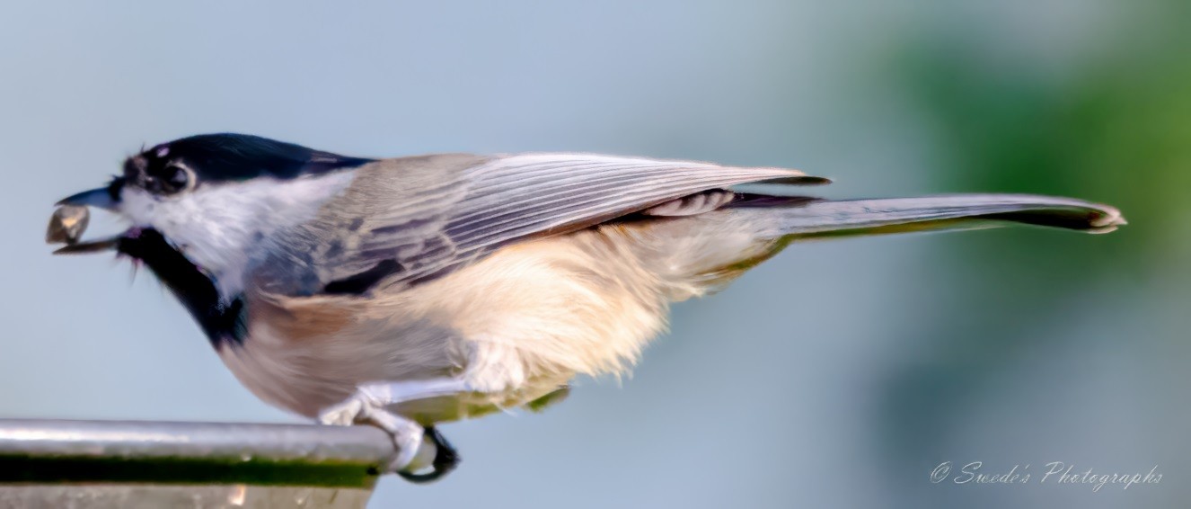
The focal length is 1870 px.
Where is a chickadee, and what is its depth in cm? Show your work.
Location: (468, 267)
Edge pixels: (59, 251), (1118, 217)
Apparent size = sqrt((1118 - 59)^2 + (251 - 217)^2) = 1060 px
Real size: about 11.8 cm
Depth = focal length * real size / apparent size = 1870 * 11.8 / 1060 = 20.8 cm
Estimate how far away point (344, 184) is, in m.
0.215
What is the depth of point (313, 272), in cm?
20.2
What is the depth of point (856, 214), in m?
0.218
